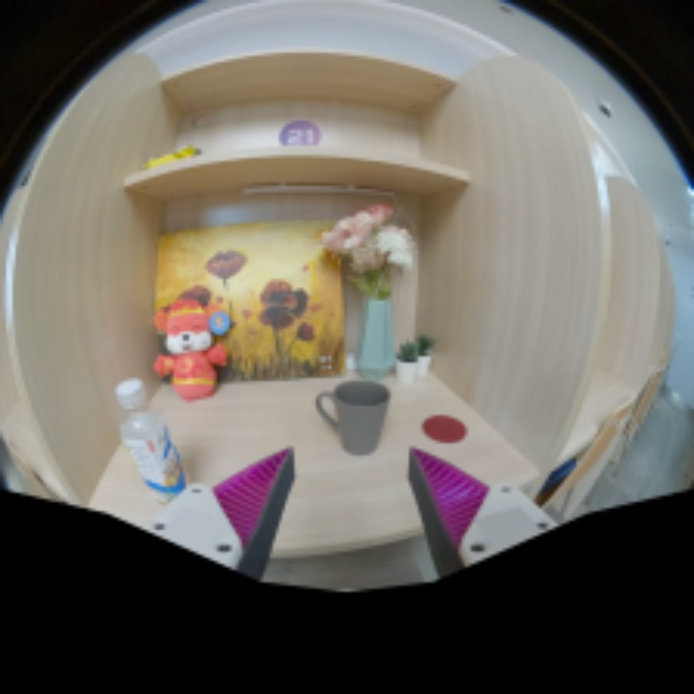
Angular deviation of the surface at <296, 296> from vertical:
12 deg
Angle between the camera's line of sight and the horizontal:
19 deg
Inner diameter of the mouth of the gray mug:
81 mm
